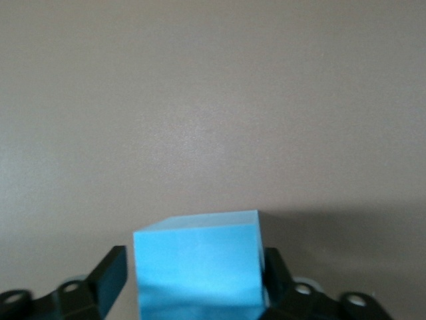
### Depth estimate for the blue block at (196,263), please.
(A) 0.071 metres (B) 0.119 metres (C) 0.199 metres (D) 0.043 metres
B

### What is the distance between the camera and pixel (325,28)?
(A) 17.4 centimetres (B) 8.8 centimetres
A

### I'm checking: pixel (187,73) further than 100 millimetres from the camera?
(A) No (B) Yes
B

